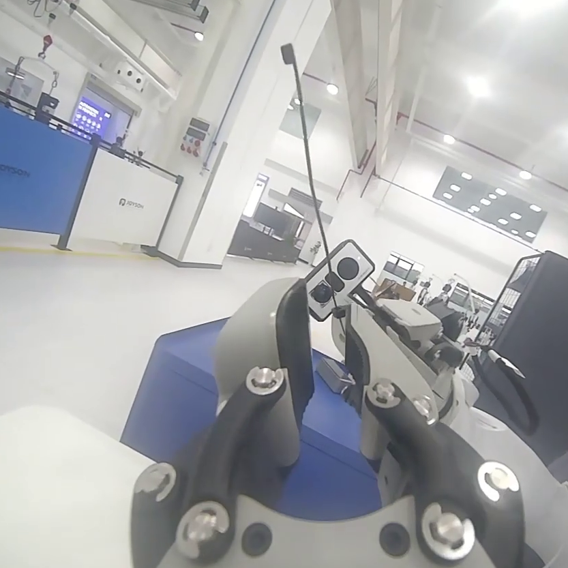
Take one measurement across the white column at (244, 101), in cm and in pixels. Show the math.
Real size ~ 102.8 cm
Edge pixels: (206, 88), (283, 115)
Apparent size = sqrt((283 - 206)**2 + (115 - 88)**2) = 82 px
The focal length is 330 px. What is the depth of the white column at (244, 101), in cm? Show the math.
Depth = focal length * real size / apparent size = 330 * 102.8 / 82 = 413.7 cm
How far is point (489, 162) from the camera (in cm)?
683.1
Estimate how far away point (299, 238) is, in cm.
758.0
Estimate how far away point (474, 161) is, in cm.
691.7
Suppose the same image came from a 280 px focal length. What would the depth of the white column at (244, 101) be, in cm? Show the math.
Depth = focal length * real size / apparent size = 280 * 102.8 / 82 = 351.0 cm
